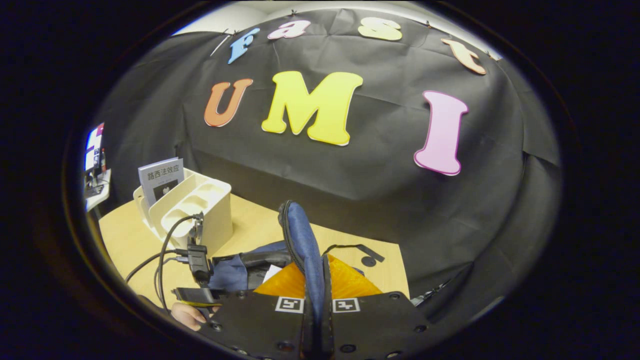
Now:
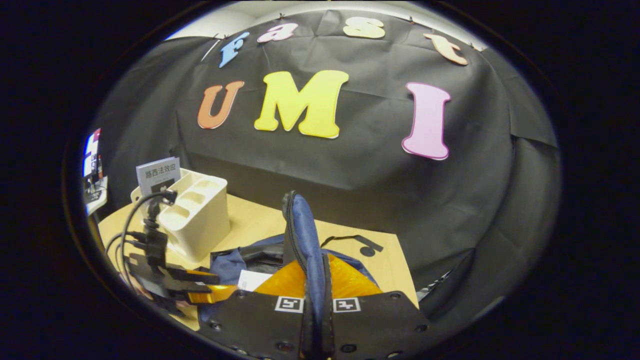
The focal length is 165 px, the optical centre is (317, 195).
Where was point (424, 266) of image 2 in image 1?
[422, 277]
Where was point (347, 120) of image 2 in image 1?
[359, 127]
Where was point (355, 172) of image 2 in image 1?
[363, 182]
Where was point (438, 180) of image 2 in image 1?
[446, 194]
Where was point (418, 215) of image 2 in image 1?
[423, 228]
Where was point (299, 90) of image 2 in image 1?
[309, 92]
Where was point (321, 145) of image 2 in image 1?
[330, 151]
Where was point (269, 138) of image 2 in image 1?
[276, 140]
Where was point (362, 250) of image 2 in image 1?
[363, 259]
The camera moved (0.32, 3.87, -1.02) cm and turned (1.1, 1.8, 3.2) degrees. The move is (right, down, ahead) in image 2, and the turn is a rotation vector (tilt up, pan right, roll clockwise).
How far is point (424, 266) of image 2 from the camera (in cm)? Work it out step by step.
Same point in image 1: (422, 277)
Lens distortion: too large to triangulate
Depth by eye ≈ 52.3 cm
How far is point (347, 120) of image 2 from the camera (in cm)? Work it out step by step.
Same point in image 1: (359, 127)
Lens distortion: too large to triangulate
Depth by eye ≈ 47.4 cm
